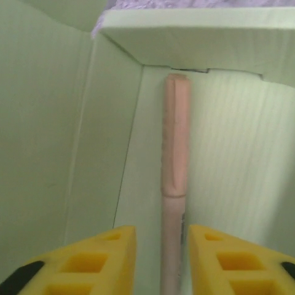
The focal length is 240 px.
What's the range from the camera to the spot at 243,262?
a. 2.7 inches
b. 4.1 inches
a.
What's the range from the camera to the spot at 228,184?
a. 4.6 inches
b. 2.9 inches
a.
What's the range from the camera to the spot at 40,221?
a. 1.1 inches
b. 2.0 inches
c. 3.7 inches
c.
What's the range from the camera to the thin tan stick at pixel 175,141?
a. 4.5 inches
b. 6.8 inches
a.
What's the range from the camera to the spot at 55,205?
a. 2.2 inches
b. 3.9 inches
b.
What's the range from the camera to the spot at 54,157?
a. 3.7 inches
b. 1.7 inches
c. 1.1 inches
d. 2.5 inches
a.
